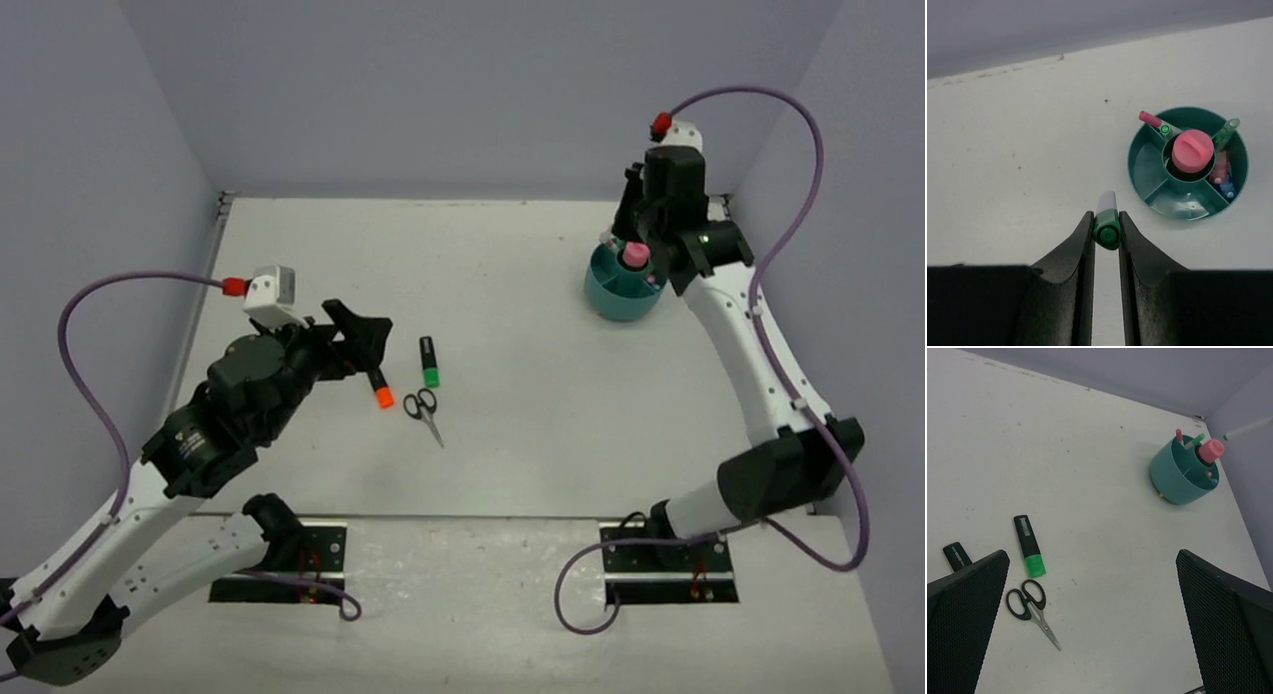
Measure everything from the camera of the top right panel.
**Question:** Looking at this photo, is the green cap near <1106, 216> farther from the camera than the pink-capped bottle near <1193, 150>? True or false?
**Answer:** False

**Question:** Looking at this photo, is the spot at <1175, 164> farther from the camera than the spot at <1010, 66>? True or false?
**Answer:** False

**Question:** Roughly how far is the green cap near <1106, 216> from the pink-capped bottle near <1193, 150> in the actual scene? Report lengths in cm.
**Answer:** 19.1

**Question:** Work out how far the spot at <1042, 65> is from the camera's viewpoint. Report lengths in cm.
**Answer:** 53.4

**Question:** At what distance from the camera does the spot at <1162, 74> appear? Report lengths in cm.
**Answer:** 48.6

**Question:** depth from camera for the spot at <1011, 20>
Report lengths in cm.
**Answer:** 48.3

